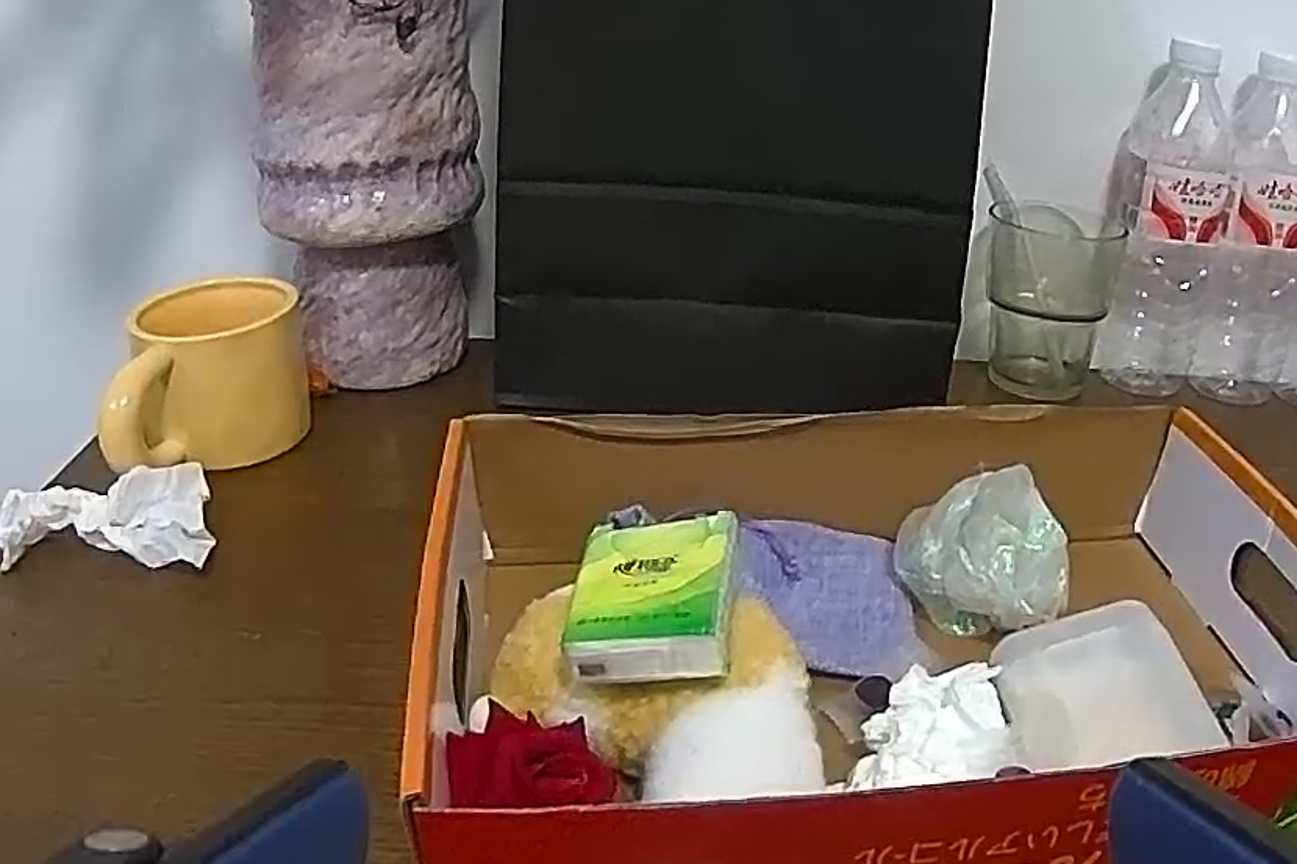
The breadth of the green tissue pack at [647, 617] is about 5.1 centimeters.
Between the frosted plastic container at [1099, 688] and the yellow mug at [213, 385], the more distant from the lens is the yellow mug.
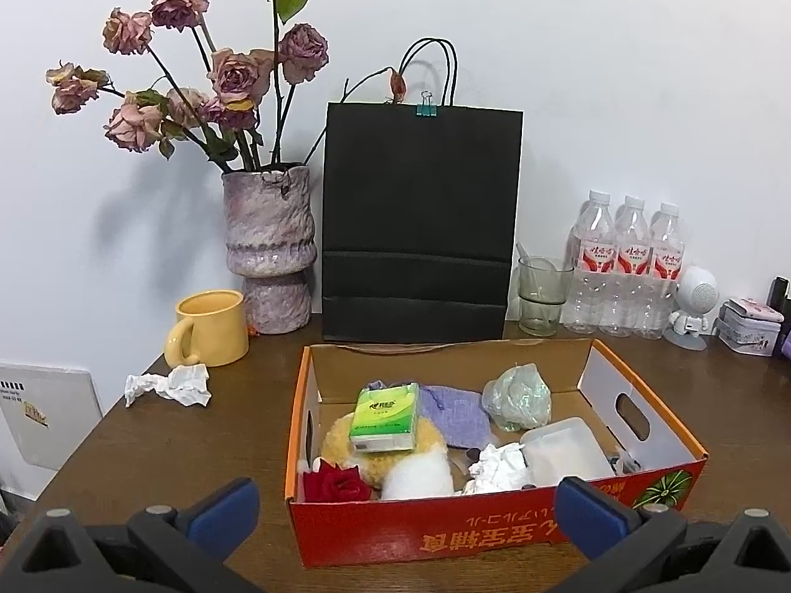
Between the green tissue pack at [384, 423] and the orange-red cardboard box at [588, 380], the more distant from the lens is the orange-red cardboard box.
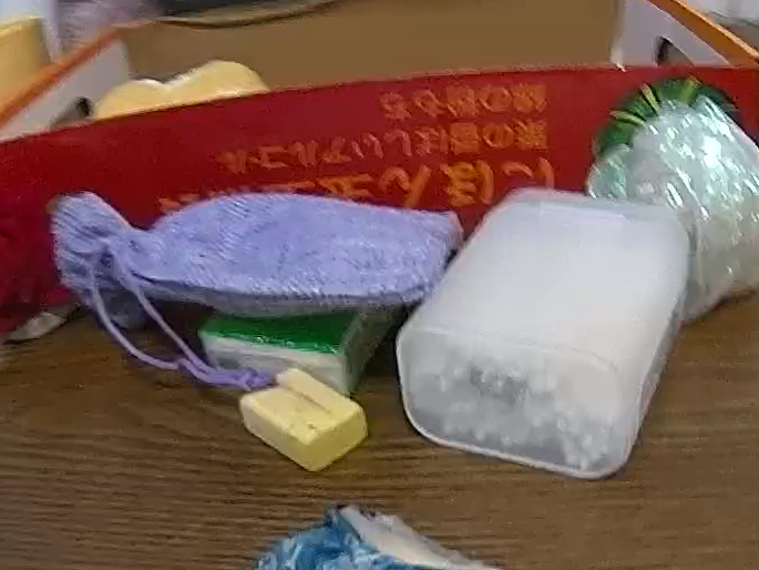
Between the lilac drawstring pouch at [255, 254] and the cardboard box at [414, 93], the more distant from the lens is the cardboard box.
